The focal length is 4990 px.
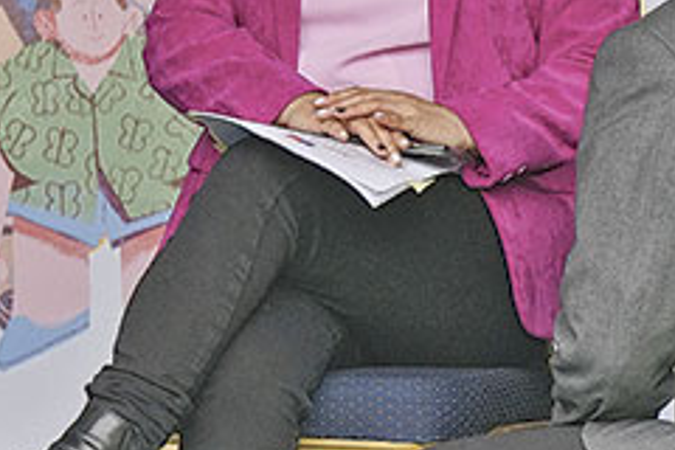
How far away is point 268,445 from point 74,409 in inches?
103

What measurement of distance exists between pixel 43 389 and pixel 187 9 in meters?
1.93

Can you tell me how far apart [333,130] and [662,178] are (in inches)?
47.7

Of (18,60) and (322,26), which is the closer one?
(322,26)

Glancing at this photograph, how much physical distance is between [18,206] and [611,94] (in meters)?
3.43

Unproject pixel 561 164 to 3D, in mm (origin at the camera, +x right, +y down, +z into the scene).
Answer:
(253, -68, 5647)

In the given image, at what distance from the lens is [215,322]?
16.8 feet

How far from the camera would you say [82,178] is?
7745 millimetres

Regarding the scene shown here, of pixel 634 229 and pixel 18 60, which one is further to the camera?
pixel 18 60

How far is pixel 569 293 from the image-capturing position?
4.41 meters

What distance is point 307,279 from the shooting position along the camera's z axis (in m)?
5.39

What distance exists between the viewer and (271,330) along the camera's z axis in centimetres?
527

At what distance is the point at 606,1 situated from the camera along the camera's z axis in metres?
5.84

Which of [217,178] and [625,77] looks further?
[217,178]

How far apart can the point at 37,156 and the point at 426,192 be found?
7.52 ft

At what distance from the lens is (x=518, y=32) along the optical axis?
5797 millimetres

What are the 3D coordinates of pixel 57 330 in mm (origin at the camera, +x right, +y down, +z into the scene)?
(-432, 163, 7748)

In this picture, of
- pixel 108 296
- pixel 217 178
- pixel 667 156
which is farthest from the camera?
pixel 108 296

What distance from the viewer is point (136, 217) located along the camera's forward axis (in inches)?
305

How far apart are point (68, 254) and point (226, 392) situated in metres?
2.63

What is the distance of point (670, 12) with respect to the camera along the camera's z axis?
177 inches

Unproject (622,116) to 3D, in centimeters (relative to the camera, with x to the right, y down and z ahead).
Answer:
(25, -9, 438)

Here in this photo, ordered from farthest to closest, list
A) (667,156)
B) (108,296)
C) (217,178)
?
1. (108,296)
2. (217,178)
3. (667,156)
